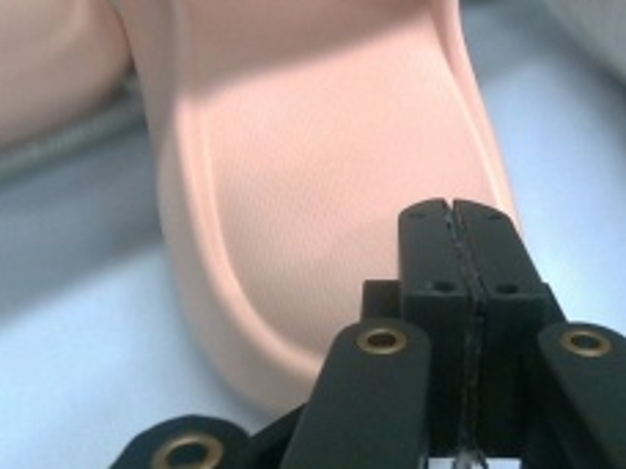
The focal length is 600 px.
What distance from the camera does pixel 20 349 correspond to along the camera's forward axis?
0.508 feet

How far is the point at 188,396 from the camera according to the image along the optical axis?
147 mm

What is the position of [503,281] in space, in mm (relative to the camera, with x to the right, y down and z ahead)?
(28, 7, 83)

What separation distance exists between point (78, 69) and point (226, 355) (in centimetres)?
9.4

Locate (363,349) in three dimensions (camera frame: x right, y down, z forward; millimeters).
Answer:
(7, 15, 75)

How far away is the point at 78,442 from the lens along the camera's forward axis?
14.1 centimetres

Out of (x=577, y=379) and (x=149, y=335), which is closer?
(x=577, y=379)

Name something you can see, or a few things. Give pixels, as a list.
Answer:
- pink slipper [308, 143]

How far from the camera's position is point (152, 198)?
184 millimetres

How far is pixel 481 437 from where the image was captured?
8.1cm

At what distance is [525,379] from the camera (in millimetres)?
77

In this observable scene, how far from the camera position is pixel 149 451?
2.53 inches

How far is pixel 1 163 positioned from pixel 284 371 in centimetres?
11.2

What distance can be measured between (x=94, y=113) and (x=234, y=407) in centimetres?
10.1

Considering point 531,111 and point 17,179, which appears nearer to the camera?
point 17,179

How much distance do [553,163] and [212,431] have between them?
6.56 inches

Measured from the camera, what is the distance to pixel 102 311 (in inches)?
6.35
